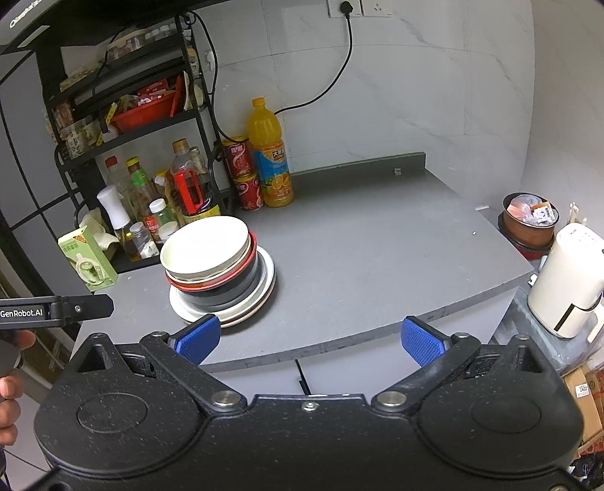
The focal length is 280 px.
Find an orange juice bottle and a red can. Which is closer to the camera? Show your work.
Orange juice bottle: pixel (263, 125), depth ≈ 59.5 cm
Red can: pixel (248, 186), depth ≈ 69.2 cm
Depths: 59.5 < 69.2
Closer: orange juice bottle
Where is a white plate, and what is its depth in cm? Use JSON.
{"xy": [227, 316], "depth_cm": 41.7}
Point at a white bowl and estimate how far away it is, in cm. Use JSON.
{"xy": [210, 244], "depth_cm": 43.3}
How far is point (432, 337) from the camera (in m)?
0.097
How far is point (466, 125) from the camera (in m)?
0.755
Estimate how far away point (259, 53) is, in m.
0.555
